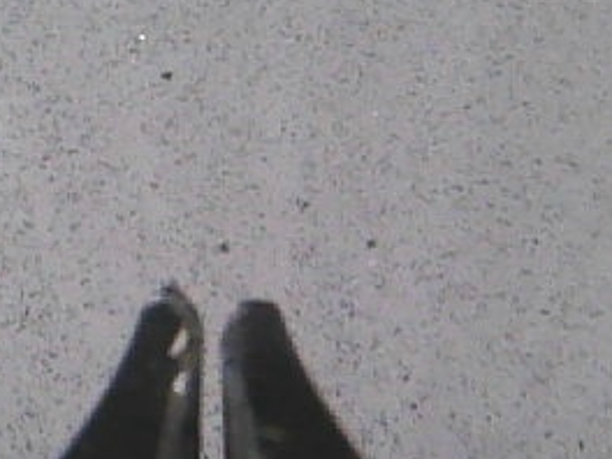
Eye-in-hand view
straight-line distance point (541, 144) to point (212, 172) (cm)	14
point (70, 334) depth (cm)	45
dist point (246, 19) to point (188, 3) (cm)	3
range to point (246, 19) (cm)	52
point-to-point distance point (610, 457)–point (70, 334) (cm)	20
point (610, 457) or point (12, 33) nearer camera	point (610, 457)
depth at point (188, 3) (cm)	53
point (541, 144) depth from viewpoint (cm)	49
